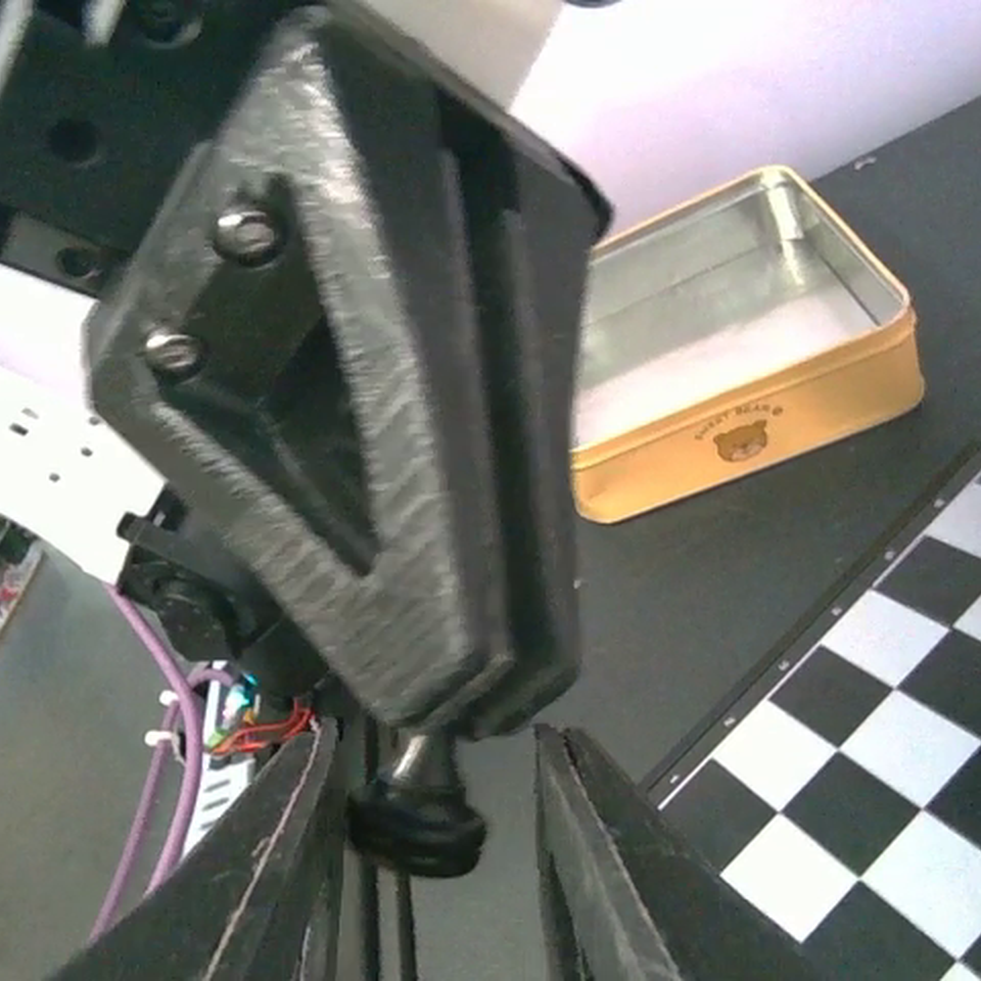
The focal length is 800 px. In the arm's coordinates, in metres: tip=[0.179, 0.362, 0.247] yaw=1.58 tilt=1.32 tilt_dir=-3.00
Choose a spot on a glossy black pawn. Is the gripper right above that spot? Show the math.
Glossy black pawn: at (413, 822)
Where the gripper would land: (440, 771)
Gap right in the picture ~ 0.002 m
Gap up in the picture ~ -0.011 m
Picture right, in the arm's axes = (cos(yaw), sin(yaw)) = (cos(1.58), sin(1.58)) = (-0.009, 1.000)
Picture up, in the arm's axes = (-sin(yaw), cos(yaw)) = (-1.000, -0.009)
Move = gap right * picture right + gap up * picture up = 0.002 * (-0.009, 1.000) + (-0.011) * (-1.000, -0.009) = (0.011, 0.002) m
New position = tip + move = (0.179, 0.362) + (0.011, 0.002) = (0.190, 0.364) m
Length of the move = sqrt(0.011**2 + 0.002**2) = 0.011 m
Lined up (within 0.02 m)? 0.011 < 0.02, so yes
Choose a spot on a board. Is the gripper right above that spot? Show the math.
Board: at (881, 796)
Where the gripper would land: (440, 771)
Gap right in the picture ~ 0.057 m
Gap up in the picture ~ 0.083 m, after correcting for the viewing angle (in raw pixels, the point is below the landing spot)
Picture right, in the arm's axes = (cos(yaw), sin(yaw)) = (cos(1.58), sin(1.58)) = (-0.009, 1.000)
Picture up, in the arm's axes = (-sin(yaw), cos(yaw)) = (-1.000, -0.009)
Move = gap right * picture right + gap up * picture up = 0.057 * (-0.009, 1.000) + 0.083 * (-1.000, -0.009) = (-0.084, 0.056) m
New position = tip + move = (0.179, 0.362) + (-0.084, 0.056) = (0.095, 0.418) m
Length of the move = sqrt((-0.084)**2 + 0.056**2) = 0.101 m
Lined up (within 0.02 m)? 0.101 >= 0.02, so no
